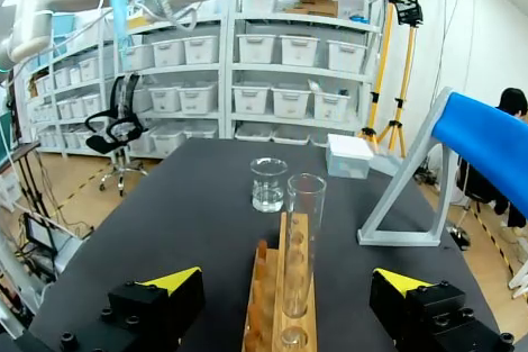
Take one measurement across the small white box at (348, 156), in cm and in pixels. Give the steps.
Physical span ≈ 10.8 cm
Edge pixels: (327, 154), (371, 159)
Span in pixels = √((371 - 327)² + (159 - 154)²) = 44 px
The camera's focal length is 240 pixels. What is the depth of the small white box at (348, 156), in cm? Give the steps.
Distance from the camera = focal length · physical span / span in pixels = 240 · 10.8 / 44 = 58.9 cm
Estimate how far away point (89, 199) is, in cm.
153.7
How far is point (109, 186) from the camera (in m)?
1.736
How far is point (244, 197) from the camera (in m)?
0.470
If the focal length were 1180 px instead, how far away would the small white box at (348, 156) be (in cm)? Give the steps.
Distance from the camera = focal length · physical span / span in pixels = 1180 · 10.8 / 44 = 289.6 cm
